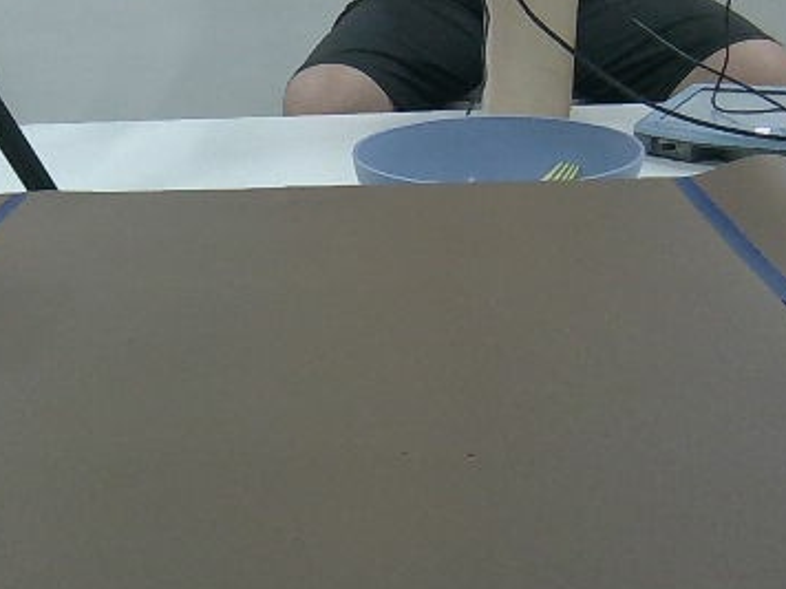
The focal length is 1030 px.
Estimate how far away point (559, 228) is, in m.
0.532
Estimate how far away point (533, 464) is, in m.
0.332
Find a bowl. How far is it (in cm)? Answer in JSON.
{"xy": [451, 148], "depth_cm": 78.4}
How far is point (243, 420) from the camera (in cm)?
36.9
